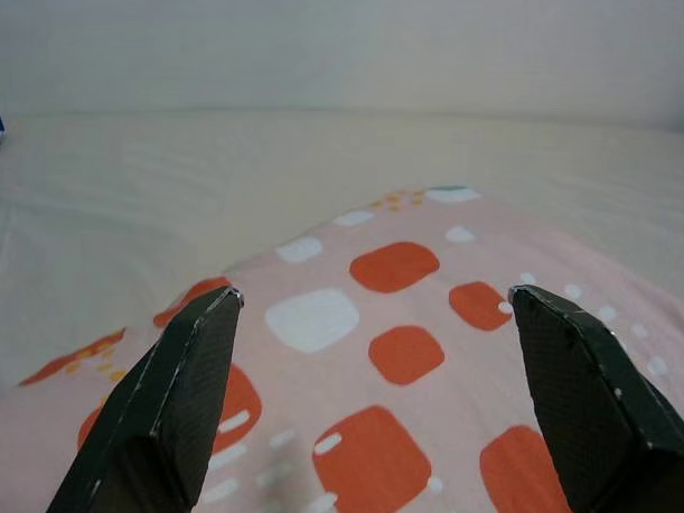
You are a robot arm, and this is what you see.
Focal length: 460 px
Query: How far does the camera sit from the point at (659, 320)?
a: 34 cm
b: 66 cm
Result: a
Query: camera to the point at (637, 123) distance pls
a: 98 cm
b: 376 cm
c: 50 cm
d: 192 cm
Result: a
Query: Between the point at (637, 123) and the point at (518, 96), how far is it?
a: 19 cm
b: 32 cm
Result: b
